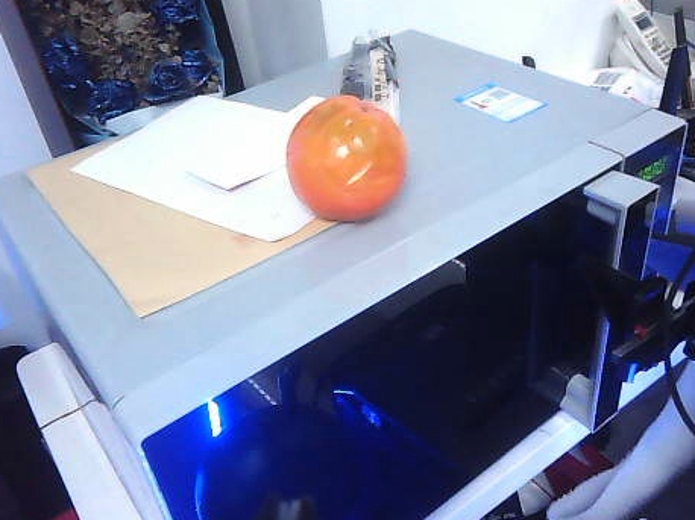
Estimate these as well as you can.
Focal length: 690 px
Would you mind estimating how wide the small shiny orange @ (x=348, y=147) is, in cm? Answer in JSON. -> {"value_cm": 7.5}
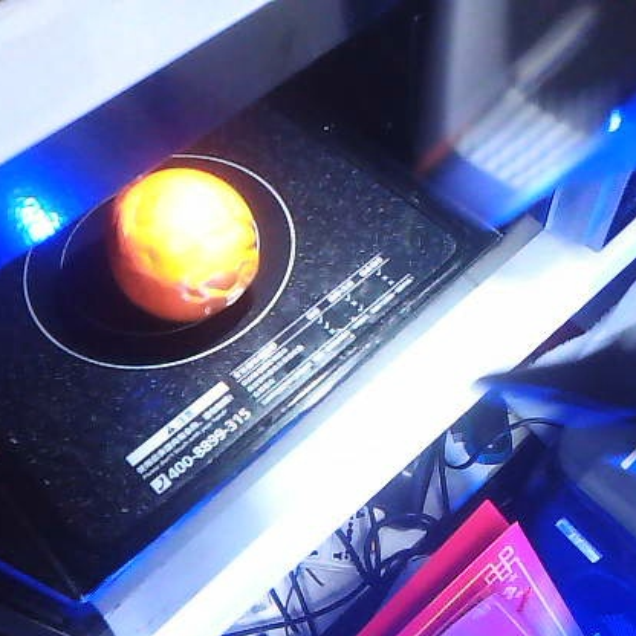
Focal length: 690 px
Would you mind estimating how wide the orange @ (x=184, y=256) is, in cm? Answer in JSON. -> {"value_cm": 7.1}
